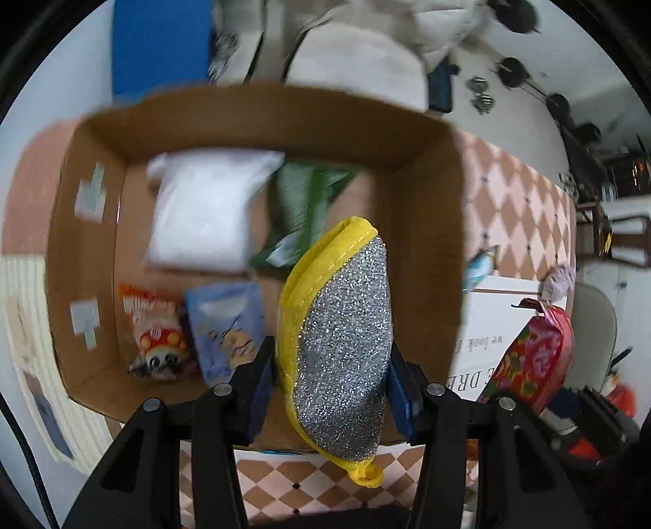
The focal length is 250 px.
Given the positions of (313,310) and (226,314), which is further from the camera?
(226,314)

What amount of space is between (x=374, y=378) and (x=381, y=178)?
0.711ft

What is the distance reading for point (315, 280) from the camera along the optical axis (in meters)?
0.09

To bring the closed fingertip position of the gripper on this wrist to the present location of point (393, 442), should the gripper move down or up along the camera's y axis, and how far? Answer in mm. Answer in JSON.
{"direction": "down", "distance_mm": 84}

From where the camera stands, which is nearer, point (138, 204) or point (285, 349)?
point (285, 349)

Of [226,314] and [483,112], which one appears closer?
[226,314]

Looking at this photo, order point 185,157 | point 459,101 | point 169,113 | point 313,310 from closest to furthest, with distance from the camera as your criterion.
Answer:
point 313,310
point 169,113
point 185,157
point 459,101

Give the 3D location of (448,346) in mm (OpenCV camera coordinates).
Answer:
(90, 53, 166)

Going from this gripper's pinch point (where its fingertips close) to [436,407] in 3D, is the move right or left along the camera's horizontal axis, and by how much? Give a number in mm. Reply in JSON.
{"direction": "right", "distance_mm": 33}

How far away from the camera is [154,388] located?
0.18 metres

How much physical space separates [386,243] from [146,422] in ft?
0.81

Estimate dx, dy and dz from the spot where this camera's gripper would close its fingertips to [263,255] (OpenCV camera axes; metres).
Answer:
(-0.053, -0.051, 0.071)

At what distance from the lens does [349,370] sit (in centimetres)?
8.7

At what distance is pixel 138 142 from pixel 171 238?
0.12m

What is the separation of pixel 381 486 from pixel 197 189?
18.39 inches

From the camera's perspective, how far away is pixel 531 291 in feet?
1.04

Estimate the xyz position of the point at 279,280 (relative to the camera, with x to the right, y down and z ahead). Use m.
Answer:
(-0.046, 0.005, 0.238)

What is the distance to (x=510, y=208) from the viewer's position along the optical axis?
0.974 ft

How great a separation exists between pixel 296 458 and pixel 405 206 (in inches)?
13.11

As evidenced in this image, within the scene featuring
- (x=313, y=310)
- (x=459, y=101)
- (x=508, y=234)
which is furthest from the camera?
(x=459, y=101)

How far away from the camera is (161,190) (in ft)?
0.54

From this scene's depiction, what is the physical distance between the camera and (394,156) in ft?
0.71

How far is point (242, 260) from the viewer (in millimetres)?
198

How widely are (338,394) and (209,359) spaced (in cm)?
16.3

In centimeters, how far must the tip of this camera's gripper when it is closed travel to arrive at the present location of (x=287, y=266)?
8.2

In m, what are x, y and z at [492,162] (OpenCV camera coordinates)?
(0.246, -0.168, 0.284)

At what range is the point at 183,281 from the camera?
0.720ft
